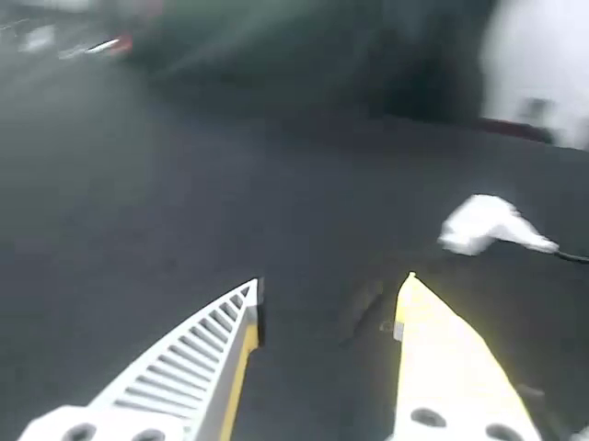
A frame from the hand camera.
Compare the depth of the surface at column 522, row 425 and the white plug seen at column 487, row 226; which is closer to the camera?

Going with the surface at column 522, row 425.

closest to cam between the surface at column 399, row 54 and the surface at column 444, row 316?

Looks like the surface at column 444, row 316.

At what distance from the camera does the surface at column 110, row 179 appear?

355 millimeters.

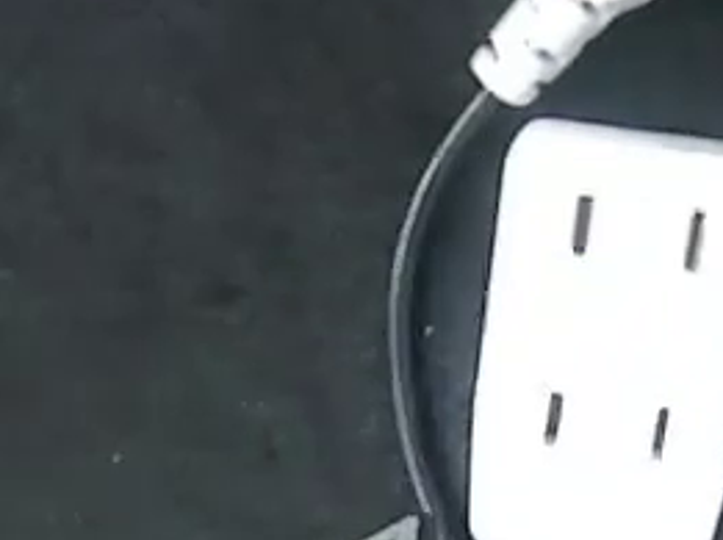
Compare the depth of the white outlet block seen at column 624, row 380 and the surface at column 95, row 87; which is closer to the camera?

Going with the white outlet block seen at column 624, row 380.

closest to cam between the surface at column 549, row 195 and the surface at column 98, row 123?

Looks like the surface at column 549, row 195.

At what distance from the camera does the surface at column 245, row 433 appear?

165 millimeters.

